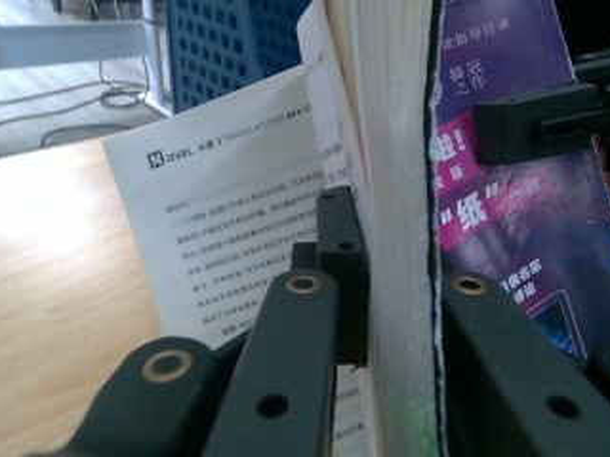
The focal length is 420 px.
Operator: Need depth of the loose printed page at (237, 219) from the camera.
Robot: 16.4 cm
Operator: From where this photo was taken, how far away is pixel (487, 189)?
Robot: 15.3 cm
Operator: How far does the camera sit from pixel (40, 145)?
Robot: 158.7 cm
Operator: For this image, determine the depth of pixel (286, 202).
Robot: 16.3 cm
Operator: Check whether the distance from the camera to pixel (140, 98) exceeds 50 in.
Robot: yep
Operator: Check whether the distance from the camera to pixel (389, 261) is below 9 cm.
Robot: yep
